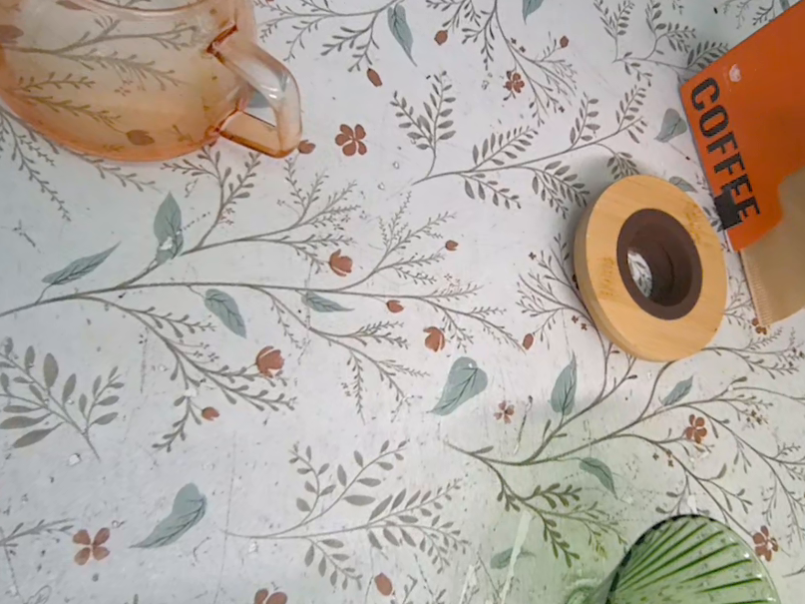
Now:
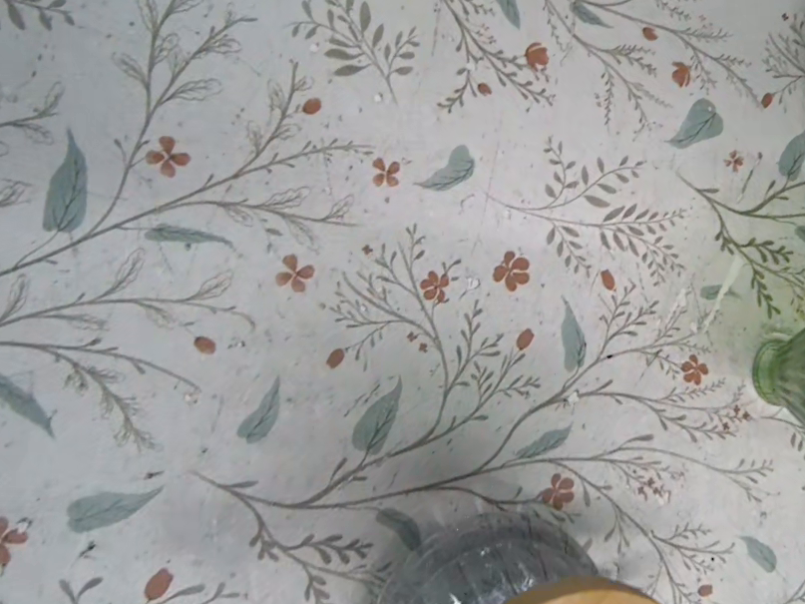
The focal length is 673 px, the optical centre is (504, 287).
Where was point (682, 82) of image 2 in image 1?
[437, 346]
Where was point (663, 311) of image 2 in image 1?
[453, 599]
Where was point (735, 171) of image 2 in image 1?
[507, 422]
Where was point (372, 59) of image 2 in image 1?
[63, 416]
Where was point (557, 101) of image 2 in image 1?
[299, 403]
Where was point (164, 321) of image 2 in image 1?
out of view
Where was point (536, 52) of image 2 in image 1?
[268, 357]
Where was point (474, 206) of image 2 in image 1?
[210, 550]
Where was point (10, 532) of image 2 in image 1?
out of view
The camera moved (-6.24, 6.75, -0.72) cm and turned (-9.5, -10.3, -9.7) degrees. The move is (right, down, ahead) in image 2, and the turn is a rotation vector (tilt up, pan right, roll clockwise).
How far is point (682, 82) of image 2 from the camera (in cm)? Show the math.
In image 1: (437, 346)
Lens distortion: small, but non-square pixels can throw off triangulation
Depth ~ 33.6 cm
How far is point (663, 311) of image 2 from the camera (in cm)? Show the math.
In image 1: (453, 599)
Lens distortion: small, but non-square pixels can throw off triangulation
Depth ~ 32.7 cm
